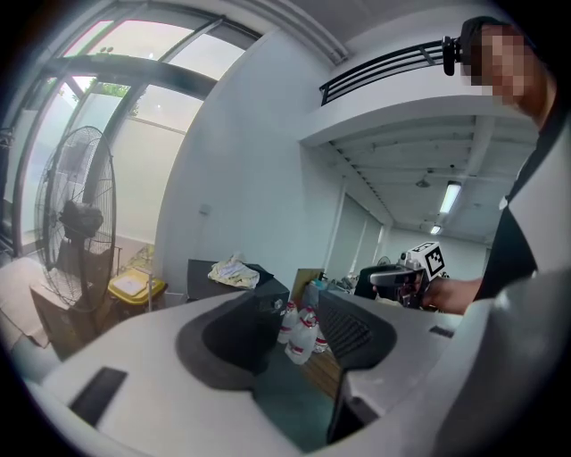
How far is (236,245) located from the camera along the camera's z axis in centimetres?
132.1

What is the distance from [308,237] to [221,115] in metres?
1.831

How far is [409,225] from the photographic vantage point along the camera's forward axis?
4.137 m

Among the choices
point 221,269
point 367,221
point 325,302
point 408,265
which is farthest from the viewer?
point 367,221

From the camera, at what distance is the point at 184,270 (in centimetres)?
103.1

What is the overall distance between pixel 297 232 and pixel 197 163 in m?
1.389

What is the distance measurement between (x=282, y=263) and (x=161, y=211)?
142.9cm

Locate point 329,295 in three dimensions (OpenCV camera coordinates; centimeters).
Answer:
(2.9, 4.6, 8.1)

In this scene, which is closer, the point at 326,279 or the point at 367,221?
the point at 326,279

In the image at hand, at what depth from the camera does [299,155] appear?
5.364 ft

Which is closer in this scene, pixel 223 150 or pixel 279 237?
pixel 223 150

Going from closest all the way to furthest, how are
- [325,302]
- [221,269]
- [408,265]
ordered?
[325,302] → [408,265] → [221,269]

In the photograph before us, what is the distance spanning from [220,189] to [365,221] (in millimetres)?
3817

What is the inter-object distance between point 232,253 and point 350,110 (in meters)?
1.879

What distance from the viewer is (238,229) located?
131.4 centimetres

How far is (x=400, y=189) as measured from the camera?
92.71 inches

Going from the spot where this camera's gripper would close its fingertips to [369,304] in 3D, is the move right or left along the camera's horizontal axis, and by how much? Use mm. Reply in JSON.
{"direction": "right", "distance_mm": 34}

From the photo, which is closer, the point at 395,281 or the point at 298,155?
the point at 395,281

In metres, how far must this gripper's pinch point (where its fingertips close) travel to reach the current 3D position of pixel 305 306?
2.167

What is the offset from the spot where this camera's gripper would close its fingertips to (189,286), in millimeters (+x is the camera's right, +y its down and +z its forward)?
(-485, 242, 438)

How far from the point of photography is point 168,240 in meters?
0.932

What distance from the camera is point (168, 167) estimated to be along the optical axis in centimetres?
105.5

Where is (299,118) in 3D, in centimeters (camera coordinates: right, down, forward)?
(18.1, -150.4, 154.3)

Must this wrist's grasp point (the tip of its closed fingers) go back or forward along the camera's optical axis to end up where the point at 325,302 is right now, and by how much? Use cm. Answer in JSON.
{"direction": "back", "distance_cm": 2.8}

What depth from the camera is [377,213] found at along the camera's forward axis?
386.8cm

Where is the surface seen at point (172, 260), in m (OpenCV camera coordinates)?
(-1.007, 0.292, 0.965)

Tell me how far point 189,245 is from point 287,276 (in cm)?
127.3
